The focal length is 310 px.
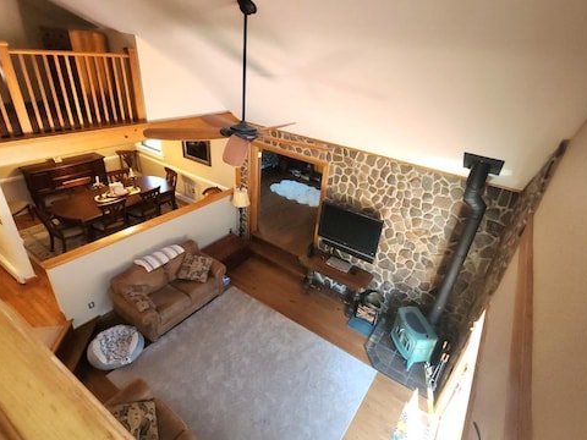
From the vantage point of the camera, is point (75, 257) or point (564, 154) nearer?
point (564, 154)

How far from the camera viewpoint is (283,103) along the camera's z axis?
392 cm

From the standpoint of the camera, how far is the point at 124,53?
423 cm

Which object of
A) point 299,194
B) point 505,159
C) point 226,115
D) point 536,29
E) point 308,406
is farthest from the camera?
point 299,194

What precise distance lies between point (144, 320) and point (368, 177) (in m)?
3.67

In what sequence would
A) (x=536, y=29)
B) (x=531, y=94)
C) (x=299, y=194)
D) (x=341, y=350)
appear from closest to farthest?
(x=536, y=29), (x=531, y=94), (x=341, y=350), (x=299, y=194)

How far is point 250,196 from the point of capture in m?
6.17

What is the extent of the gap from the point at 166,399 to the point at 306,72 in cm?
399

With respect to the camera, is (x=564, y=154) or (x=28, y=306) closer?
(x=564, y=154)

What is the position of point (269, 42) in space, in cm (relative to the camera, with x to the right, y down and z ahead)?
(-20, -153, 270)

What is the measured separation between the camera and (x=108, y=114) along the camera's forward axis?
4.35 meters

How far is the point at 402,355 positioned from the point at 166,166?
6544 mm

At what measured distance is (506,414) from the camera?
1.19 meters

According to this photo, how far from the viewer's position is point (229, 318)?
4.92 meters

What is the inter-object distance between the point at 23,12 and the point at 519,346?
7.18 meters

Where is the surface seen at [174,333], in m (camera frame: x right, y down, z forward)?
(-1.71, 1.64, 4.63)

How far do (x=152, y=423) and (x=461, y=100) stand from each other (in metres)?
3.77

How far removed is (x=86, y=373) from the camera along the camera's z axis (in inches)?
159

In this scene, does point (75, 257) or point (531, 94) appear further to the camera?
point (75, 257)

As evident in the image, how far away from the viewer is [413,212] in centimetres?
435

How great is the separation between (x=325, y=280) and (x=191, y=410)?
2.80m

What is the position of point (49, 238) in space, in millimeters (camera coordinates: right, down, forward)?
(-4553, 353, 6123)

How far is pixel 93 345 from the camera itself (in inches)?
162
